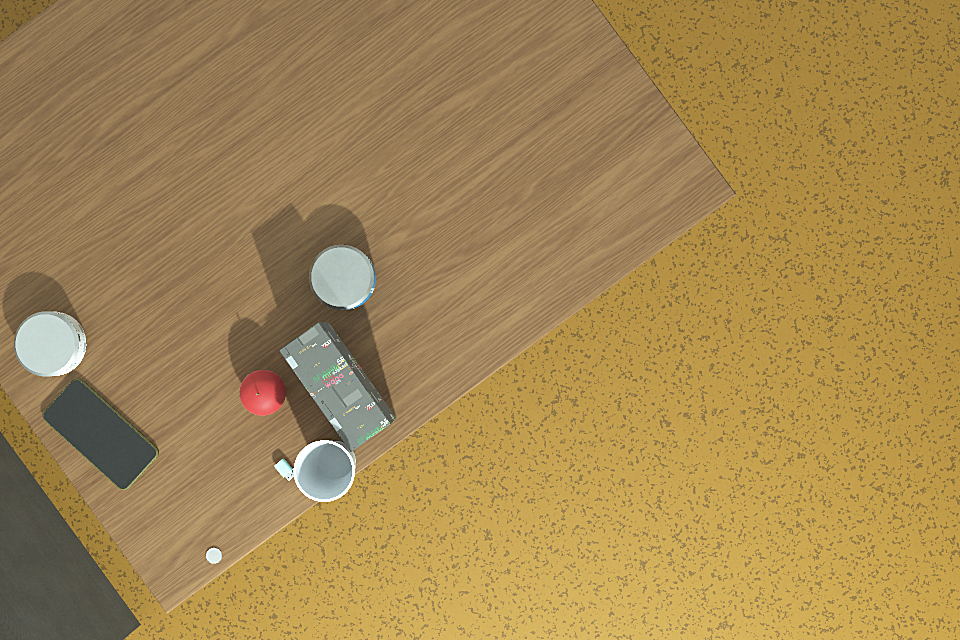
Could you tell me how far apart the phone at (100, 434) and the cup at (325, 470) really are? No need to be exact.
Answer: approximately 0.3m
Could you tell me how far apart the box at (338, 384) and the can at (50, 343) really are? No need to be exact.
Answer: approximately 0.4m
Could you tell me how far apart the spot at (334, 469) and the spot at (37, 454) really are? No need to be exact.
Answer: approximately 0.9m
Could you tell me how far apart the spot at (289, 527) and the spot at (22, 365) really are? No need to be exact.
Answer: approximately 0.8m
Could you tell me how far apart the spot at (773, 559) and the spot at (647, 480) really are? No need to be exact.
Answer: approximately 0.3m
Let me know the depth of the cup at (325, 470). No need to be exact.
Answer: approximately 1.4m
Depth reading at the can at (50, 343)? No need to be exact.
Answer: approximately 1.4m
The phone at (100, 434) is how far from the camera? No need to be exact.
Answer: approximately 1.4m
